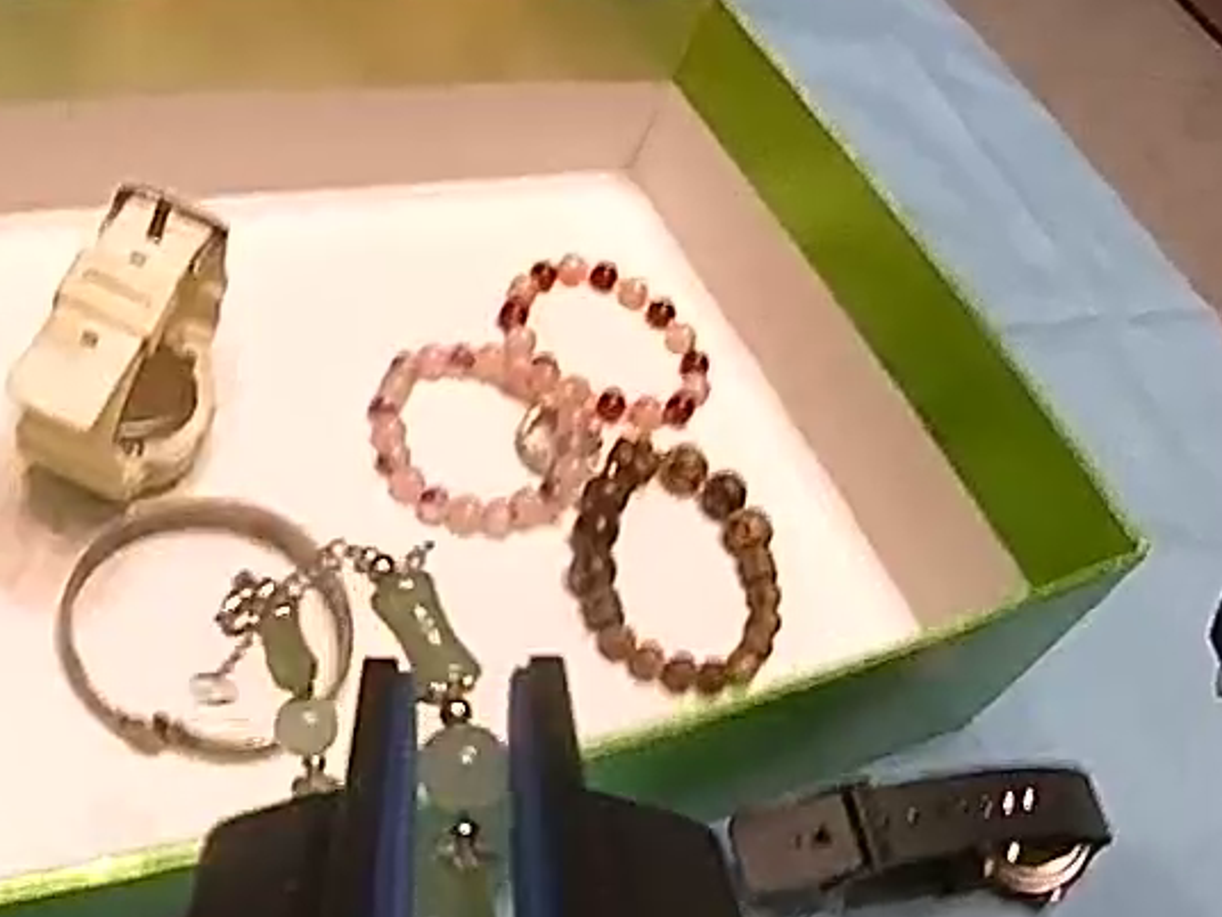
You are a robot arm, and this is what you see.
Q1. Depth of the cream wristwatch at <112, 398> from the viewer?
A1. 25.3 centimeters.

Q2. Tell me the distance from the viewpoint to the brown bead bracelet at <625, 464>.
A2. 34.3 centimeters.

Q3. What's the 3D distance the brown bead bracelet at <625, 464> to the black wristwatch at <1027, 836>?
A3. 13.3 centimeters.

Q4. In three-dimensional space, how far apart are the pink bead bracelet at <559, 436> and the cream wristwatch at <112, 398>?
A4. 13.0 centimeters.

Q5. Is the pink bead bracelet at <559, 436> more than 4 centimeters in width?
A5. Yes.

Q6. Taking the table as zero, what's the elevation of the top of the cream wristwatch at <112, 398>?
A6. 5.8 centimeters.

